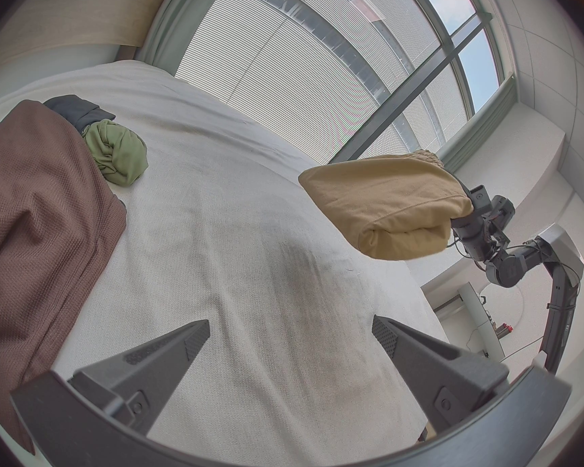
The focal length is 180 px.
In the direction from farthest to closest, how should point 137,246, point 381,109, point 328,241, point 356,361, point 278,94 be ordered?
point 381,109 → point 278,94 → point 328,241 → point 356,361 → point 137,246

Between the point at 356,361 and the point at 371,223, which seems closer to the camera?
the point at 371,223

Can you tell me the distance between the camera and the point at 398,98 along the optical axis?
1.034m

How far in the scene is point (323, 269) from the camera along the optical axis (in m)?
0.360

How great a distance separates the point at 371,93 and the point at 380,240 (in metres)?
1.496

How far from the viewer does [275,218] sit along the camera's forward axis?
36.6cm

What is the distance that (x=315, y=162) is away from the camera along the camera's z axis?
3.842 ft

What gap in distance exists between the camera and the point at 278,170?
561 millimetres

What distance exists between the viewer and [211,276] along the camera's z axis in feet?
0.645

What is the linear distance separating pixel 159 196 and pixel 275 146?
2.232ft

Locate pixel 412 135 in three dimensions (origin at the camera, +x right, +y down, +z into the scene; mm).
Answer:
(1089, -874, 1261)

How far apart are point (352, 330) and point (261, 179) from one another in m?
0.400

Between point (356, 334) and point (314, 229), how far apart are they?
10.46 inches

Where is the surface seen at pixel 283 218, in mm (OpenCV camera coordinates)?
(-19, -33, 385)

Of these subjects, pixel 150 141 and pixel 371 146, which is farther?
pixel 371 146

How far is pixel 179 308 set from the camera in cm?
15.0

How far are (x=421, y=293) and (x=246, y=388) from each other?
3.599ft

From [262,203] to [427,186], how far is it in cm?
29.8

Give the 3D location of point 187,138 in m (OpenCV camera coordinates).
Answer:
(-0.242, -0.222, 0.337)

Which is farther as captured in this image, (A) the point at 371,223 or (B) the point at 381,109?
(B) the point at 381,109

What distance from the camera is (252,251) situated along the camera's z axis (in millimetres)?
268

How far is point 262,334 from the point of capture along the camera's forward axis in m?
0.191

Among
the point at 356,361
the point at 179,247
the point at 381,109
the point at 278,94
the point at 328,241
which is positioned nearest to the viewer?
the point at 179,247
